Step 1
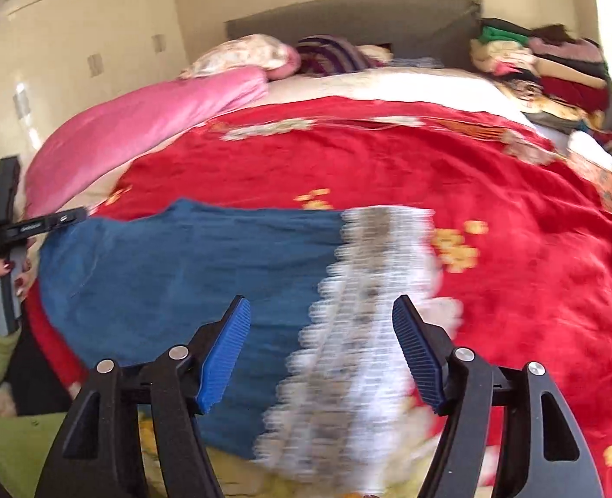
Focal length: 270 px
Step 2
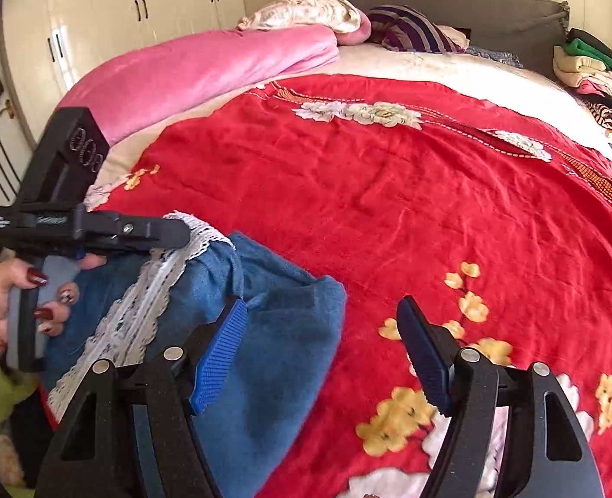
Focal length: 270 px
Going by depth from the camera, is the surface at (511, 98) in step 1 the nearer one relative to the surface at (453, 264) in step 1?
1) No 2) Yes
1)
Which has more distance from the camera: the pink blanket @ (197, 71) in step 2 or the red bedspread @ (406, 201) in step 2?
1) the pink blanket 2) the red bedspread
1)
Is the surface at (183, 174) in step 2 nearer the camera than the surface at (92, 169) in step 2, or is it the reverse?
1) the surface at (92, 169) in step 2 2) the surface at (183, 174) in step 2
1)
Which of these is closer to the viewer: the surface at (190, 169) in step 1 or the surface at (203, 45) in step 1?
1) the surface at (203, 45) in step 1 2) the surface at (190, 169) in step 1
2)
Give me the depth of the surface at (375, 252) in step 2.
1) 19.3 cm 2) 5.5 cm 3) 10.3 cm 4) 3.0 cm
1)
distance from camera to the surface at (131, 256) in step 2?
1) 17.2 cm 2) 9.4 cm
1)
